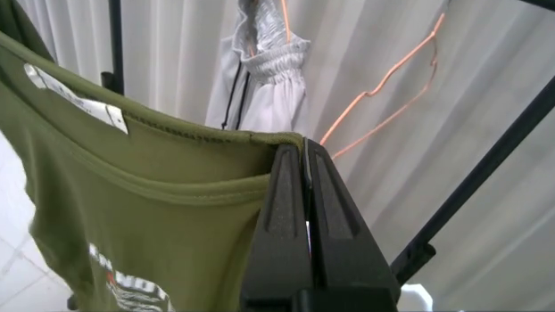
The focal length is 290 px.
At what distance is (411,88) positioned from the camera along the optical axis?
0.94 metres

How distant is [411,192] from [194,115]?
3.313ft

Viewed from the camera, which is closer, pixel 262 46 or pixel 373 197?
pixel 262 46

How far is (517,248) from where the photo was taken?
1.02 metres

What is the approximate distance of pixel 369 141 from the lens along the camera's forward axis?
1.08m

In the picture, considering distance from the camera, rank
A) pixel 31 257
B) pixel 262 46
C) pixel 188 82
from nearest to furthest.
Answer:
pixel 262 46, pixel 31 257, pixel 188 82

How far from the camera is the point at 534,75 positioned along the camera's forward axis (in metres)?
0.79

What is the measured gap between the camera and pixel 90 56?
1.52m

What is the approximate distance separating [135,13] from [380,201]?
4.403 ft

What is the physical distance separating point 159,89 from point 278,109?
1.26 m

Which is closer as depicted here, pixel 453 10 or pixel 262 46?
pixel 262 46

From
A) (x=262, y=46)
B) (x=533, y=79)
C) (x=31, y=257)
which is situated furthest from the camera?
(x=31, y=257)

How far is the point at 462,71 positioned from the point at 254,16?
69.9cm

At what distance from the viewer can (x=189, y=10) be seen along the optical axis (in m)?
1.14

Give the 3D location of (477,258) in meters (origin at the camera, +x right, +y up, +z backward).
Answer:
(0.772, -0.398, -1.107)

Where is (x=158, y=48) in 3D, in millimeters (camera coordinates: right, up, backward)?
(-544, 493, -1310)

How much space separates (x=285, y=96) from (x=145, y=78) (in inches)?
52.03

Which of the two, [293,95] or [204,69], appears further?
[204,69]

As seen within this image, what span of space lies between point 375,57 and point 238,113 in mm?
655

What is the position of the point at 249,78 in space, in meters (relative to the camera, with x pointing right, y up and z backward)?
(-0.043, 0.119, -0.439)

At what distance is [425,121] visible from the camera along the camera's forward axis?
96.9 centimetres

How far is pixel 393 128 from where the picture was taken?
102.2 cm

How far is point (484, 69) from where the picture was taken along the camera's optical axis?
0.83 meters
